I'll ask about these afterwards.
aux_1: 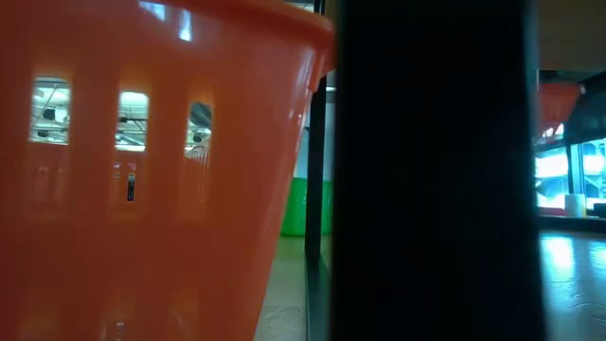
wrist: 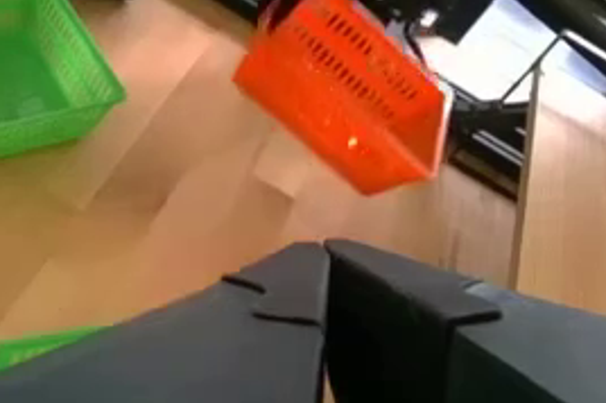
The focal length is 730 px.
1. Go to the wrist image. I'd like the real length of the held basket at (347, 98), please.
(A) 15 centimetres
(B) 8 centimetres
(A) 15 centimetres
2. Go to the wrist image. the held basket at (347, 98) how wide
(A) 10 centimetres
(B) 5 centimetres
(A) 10 centimetres
